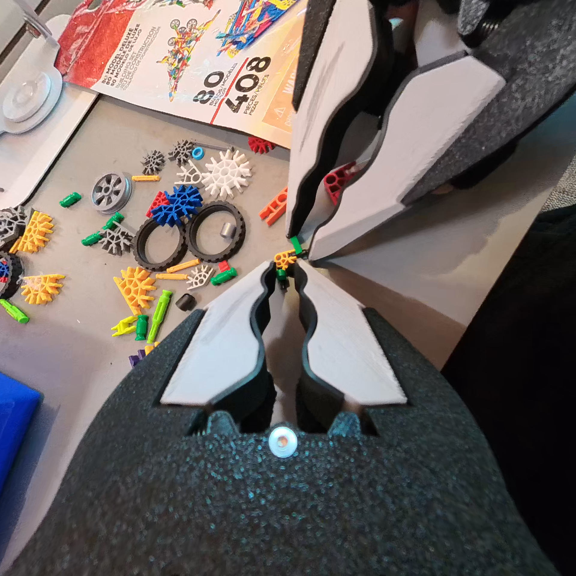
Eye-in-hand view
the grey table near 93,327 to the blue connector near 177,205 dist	11.1 centimeters
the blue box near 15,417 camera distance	16.0 centimeters
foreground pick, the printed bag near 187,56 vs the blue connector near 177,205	The blue connector
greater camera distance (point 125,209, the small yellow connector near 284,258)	Point 125,209
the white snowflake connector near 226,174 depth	18.0 centimeters
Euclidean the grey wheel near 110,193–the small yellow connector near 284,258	16.5 centimeters
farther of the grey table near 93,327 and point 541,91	The grey table near 93,327
